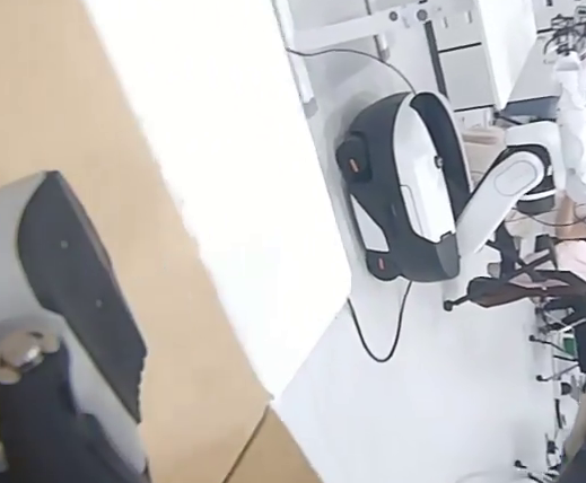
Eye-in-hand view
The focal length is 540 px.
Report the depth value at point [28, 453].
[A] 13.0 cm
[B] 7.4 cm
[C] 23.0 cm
[B] 7.4 cm

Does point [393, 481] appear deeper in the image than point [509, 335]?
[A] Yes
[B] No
[B] No

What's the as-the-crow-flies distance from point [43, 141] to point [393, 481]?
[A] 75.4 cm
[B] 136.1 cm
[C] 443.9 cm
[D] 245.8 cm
[D] 245.8 cm

